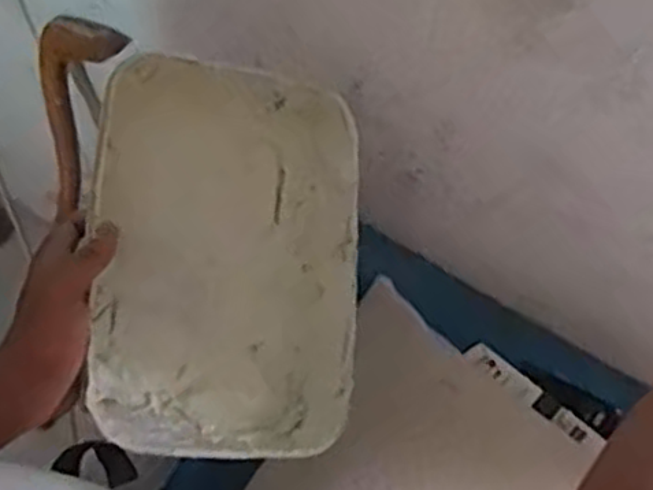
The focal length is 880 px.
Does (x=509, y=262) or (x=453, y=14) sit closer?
(x=453, y=14)

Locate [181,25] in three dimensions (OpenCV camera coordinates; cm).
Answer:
(-12.6, -19.1, 76.4)

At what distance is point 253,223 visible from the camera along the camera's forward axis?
0.674m

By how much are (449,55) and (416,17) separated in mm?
39

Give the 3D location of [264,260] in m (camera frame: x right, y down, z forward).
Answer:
(-0.047, 0.012, 0.673)

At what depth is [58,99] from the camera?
97.0cm

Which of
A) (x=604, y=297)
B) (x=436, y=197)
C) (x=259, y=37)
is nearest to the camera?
(x=259, y=37)

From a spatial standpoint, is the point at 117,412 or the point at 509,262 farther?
the point at 509,262

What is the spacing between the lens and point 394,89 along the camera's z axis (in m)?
0.729

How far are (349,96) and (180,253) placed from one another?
214 mm

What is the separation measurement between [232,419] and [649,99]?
1.188ft

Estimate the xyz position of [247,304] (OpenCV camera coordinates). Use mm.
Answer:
(-60, 45, 663)

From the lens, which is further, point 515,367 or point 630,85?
point 515,367

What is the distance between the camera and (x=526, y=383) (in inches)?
37.08

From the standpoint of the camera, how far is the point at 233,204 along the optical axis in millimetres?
669

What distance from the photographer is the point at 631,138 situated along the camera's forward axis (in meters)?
0.642

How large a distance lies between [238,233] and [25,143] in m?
1.029

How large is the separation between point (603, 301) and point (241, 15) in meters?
0.470

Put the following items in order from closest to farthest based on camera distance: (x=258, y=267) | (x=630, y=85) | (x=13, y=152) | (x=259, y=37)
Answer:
(x=630, y=85) < (x=258, y=267) < (x=259, y=37) < (x=13, y=152)

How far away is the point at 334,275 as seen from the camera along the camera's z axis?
67.6 centimetres

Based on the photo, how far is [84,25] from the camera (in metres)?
0.878

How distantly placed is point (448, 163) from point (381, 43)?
13.8 centimetres

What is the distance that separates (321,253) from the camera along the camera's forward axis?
677mm
